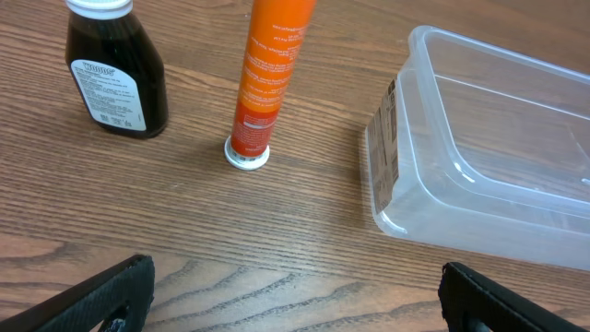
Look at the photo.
Give me the depth of the dark bottle. Give it in m. Roughly is fine. Just the number. -> 0.17
What is the depth value of the spot at pixel x=551, y=238? Give it in m. Roughly is fine. Just the number. -> 0.21
